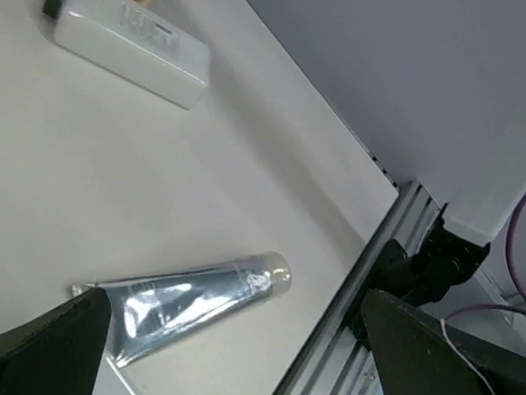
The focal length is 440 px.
How far do the fingertips need to slide left or right to match up with the white bottle? (in inches) Answer in a sentence. Answer: The side offset from the fingertips to the white bottle works out to 5.5 inches left.
Tool tip moves 8.7 inches along its heading. Still short of the white bottle afterwards? True or false? Answer: true
